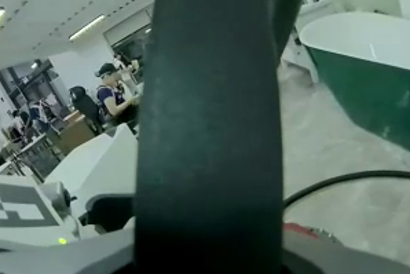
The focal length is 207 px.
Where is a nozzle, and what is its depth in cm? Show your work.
Position in the image: (212, 102)
Endpoints: (145, 90), (278, 102)
Size in pixels = √((278 − 145)² + (102 − 90)²) = 134 px
Real size ≈ 4.2 cm
Depth = focal length × real size / size in pixels = 207 × 4.2 / 134 = 6.5 cm
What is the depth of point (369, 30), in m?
1.259
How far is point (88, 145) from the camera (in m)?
1.787
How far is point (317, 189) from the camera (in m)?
1.019
